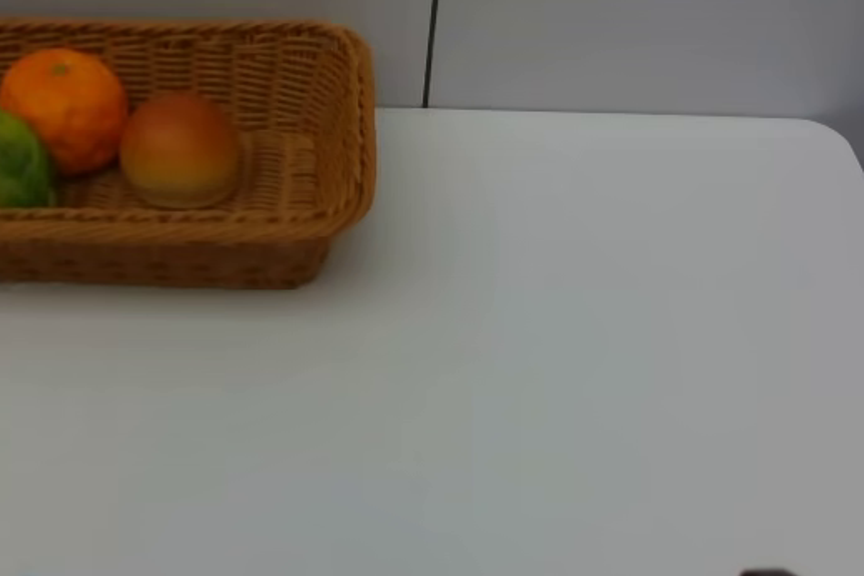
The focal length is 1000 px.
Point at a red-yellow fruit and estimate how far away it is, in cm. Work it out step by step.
Location: (182, 152)
Edges: (120, 149), (240, 149)
Apparent size = 240 - 120 = 120 px
Physical size ~ 6.7 cm
Depth = focal length * physical size / apparent size = 1000 * 6.7 / 120 = 55.8 cm
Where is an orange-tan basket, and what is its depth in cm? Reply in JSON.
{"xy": [292, 82], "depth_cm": 61.5}
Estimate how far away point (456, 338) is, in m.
0.528
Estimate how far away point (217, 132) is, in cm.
56.4
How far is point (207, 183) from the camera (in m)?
0.563
